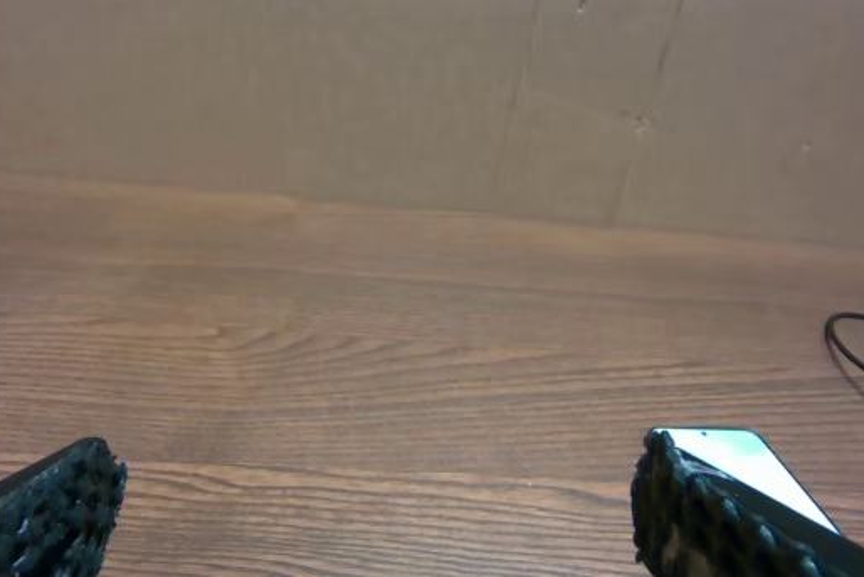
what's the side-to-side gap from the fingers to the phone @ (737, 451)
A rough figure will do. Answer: right: 0.21 m
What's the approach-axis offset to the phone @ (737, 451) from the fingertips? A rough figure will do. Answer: roughly 0.18 m
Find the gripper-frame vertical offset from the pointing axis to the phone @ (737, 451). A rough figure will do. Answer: down: 0.17 m
